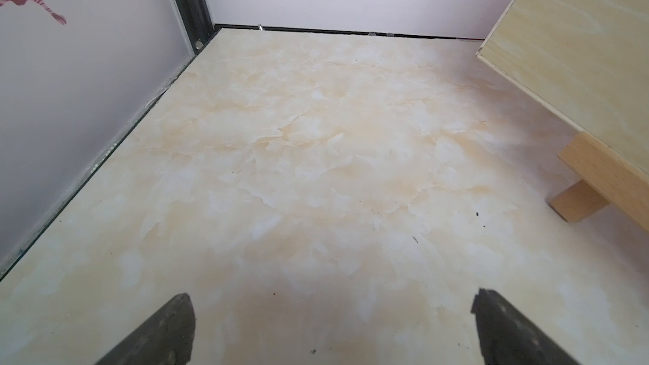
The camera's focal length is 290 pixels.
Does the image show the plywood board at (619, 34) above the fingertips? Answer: yes
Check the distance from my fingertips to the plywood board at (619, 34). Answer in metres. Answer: 0.224
